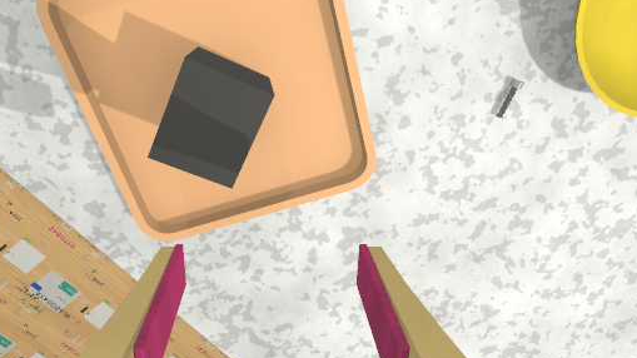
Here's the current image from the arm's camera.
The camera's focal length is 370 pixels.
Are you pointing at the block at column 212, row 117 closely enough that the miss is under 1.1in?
No.
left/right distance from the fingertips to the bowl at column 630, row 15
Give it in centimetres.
right 19
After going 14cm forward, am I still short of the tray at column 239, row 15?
No.
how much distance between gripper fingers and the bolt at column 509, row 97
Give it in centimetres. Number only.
17
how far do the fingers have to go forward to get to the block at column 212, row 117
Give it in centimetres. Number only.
5
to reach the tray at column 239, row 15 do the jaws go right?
No.
